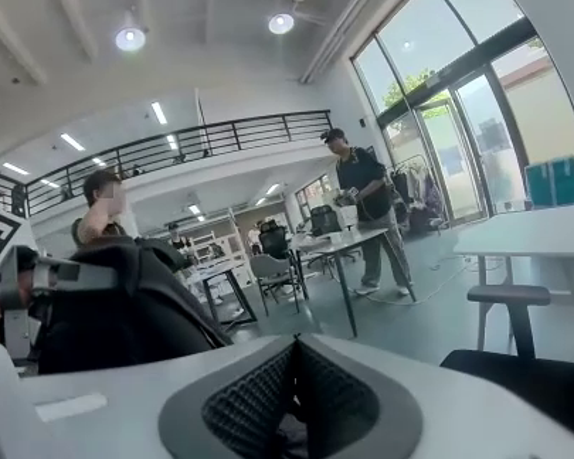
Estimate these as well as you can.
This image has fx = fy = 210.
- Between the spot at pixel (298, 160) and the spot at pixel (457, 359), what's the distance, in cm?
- 478.8 cm
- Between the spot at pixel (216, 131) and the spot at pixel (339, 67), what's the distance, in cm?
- 339.3 cm
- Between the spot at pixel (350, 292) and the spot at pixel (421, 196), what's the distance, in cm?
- 249.2 cm
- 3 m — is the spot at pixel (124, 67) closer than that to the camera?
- no
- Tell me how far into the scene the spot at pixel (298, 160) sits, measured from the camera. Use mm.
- 4862 mm
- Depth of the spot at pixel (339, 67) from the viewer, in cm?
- 446.9 cm
